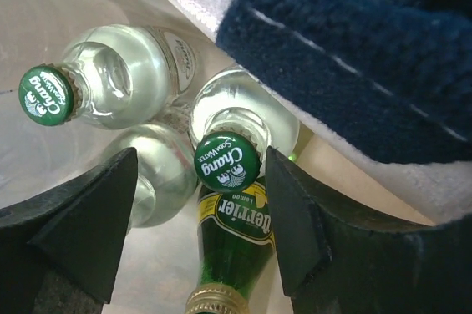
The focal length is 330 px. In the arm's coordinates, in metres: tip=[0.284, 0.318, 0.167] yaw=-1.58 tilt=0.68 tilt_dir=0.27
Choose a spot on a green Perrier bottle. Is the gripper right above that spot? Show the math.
Green Perrier bottle: at (234, 242)
Where the gripper would land: (199, 155)
Offset right in the image ~ 0.013 m
Offset up in the image ~ -0.054 m
Image right, in the arm's axes = (cos(yaw), sin(yaw)) = (cos(-1.58), sin(-1.58)) = (-0.009, -1.000)
Image up, in the arm's axes = (-sin(yaw), cos(yaw)) = (1.000, -0.009)
Move = offset right * image right + offset up * image up = 0.013 * (-0.009, -1.000) + (-0.054) * (1.000, -0.009) = (-0.054, -0.013) m
New position = tip + move = (0.284, 0.318) + (-0.054, -0.013) = (0.230, 0.305) m
Distance to move = sqrt((-0.054)**2 + (-0.013)**2) = 0.056 m
Lined up (within 0.02 m)? 0.056 >= 0.02, so no
